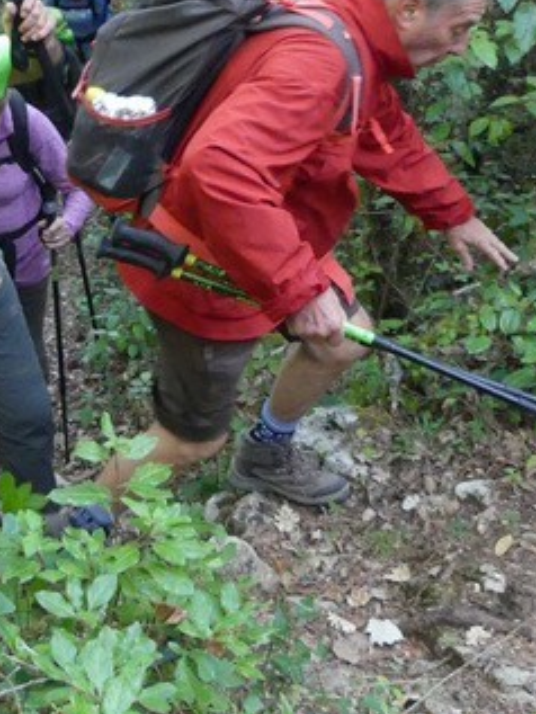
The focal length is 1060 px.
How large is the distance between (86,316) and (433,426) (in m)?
3.02

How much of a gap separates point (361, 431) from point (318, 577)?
86 cm

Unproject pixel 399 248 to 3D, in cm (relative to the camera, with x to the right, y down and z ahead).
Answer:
(62, -52, 514)

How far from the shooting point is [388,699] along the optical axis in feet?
11.5

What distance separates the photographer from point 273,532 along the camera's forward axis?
455 cm

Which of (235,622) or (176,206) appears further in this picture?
(176,206)

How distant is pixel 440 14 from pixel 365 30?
23cm

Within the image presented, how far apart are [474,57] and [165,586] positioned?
2.41 metres

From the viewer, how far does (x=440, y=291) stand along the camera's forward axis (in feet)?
16.4

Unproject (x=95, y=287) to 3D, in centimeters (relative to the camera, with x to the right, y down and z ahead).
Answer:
(-118, -48, 716)

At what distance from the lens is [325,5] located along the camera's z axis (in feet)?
11.1

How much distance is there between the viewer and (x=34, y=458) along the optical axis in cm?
434

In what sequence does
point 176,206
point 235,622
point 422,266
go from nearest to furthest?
point 235,622, point 176,206, point 422,266

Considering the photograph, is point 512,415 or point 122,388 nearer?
point 512,415

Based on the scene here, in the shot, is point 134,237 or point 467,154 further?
point 467,154

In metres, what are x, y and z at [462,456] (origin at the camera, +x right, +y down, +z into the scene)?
(0.82, 0.41, 4.77)

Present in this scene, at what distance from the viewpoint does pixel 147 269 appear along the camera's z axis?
11.9 feet

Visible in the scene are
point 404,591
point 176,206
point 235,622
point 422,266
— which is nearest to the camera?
point 235,622

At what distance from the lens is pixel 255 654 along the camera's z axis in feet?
11.4

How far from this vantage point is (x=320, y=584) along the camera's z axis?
4.30 meters

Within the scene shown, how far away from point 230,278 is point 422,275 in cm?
193

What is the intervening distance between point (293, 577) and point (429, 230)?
1.62 meters

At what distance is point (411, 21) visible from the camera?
11.1 ft
